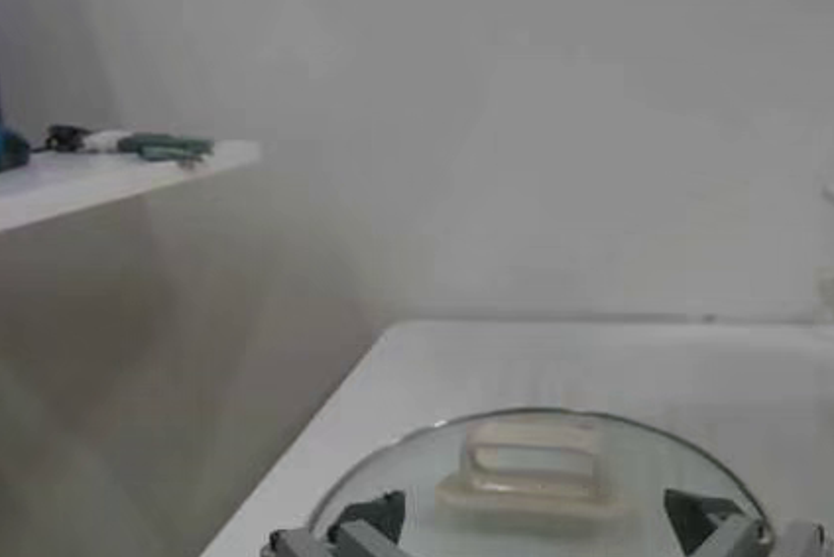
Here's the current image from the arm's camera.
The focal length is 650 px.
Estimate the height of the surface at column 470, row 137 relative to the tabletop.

Its height is 7.7 in.

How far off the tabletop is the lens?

The camera is at 10.6 in.

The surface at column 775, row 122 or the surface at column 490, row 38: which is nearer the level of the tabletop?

The surface at column 775, row 122 is lower.

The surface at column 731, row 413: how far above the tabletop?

Its height is 0.0 in.

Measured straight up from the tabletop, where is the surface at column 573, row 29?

Its height is 11.4 in.

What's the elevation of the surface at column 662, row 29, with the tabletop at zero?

It's 11.2 in up.

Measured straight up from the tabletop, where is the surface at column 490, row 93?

It's 9.3 in up.

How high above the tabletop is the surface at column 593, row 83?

It's 9.5 in up.

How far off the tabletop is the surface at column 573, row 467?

It's 1.9 in up.

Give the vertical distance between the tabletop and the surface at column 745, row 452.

It's 0.0 in up.

